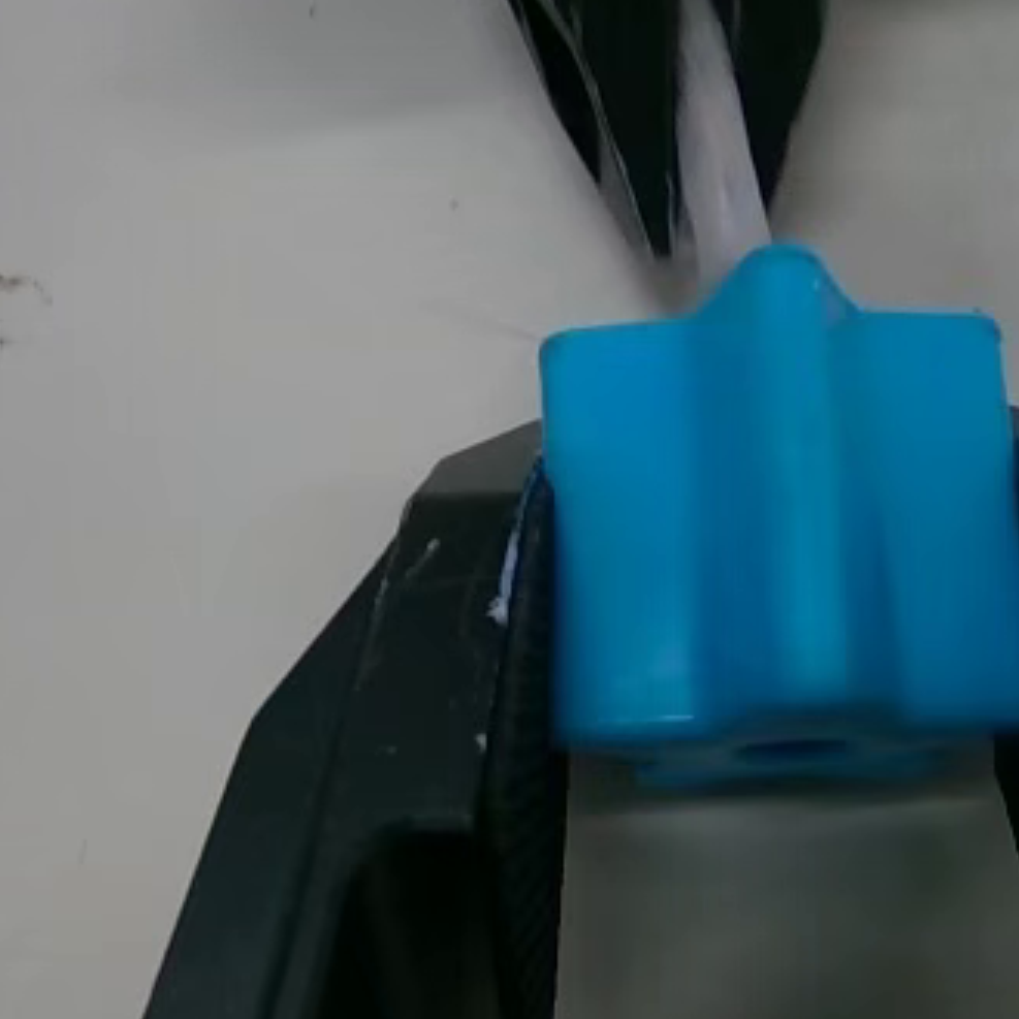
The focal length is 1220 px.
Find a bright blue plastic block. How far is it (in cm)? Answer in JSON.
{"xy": [794, 599], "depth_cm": 6.9}
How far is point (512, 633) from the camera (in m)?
0.066
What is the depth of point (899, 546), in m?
0.075
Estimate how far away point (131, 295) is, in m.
0.116
